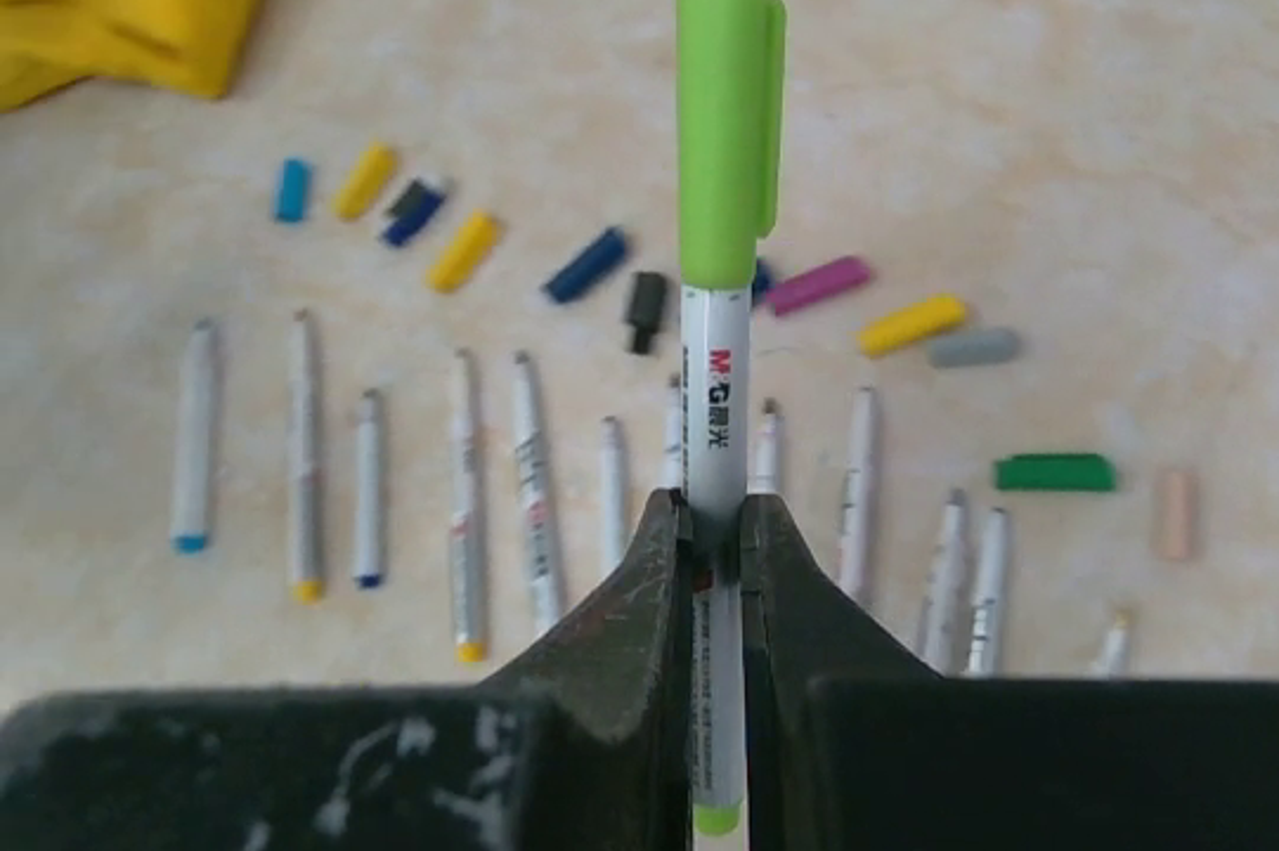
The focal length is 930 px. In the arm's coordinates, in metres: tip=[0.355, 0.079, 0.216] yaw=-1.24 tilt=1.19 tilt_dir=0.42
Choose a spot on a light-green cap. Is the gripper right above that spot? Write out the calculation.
Light-green cap: at (734, 22)
Spot straight below the gripper: (733, 511)
Error right in the image ≈ 0.011 m
Error up in the image ≈ 0.051 m
Image right, in the arm's axes = (cos(yaw), sin(yaw)) = (cos(-1.24), sin(-1.24)) = (0.325, -0.946)
Image up, in the arm's axes = (-sin(yaw), cos(yaw)) = (0.946, 0.325)
Move = error right · image right + error up · image up = 0.011 · (0.325, -0.946) + 0.051 · (0.946, 0.325) = (0.052, 0.006) m
Goal = tip + move = (0.355, 0.079) + (0.052, 0.006) = (0.407, 0.085) m
Distance to move = √(0.052² + 0.006²) = 0.052 m
Lined up (within 0.02 m)? 0.052 ≥ 0.02, so no
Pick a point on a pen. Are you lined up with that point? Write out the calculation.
Pen: at (197, 372)
Spot straight below the gripper: (733, 511)
Error right in the image ≈ -0.302 m
Error up in the image ≈ 0.110 m
Image right, in the arm's axes = (cos(yaw), sin(yaw)) = (cos(-1.24), sin(-1.24)) = (0.325, -0.946)
Image up, in the arm's axes = (-sin(yaw), cos(yaw)) = (0.946, 0.325)
Move = error right · image right + error up · image up = -0.302 · (0.325, -0.946) + 0.110 · (0.946, 0.325) = (0.006, 0.321) m
Goal = tip + move = (0.355, 0.079) + (0.006, 0.321) = (0.361, 0.400) m
Distance to move = √(0.006² + 0.321²) = 0.321 m
Lined up (within 0.02 m)? 0.321 ≥ 0.02, so no
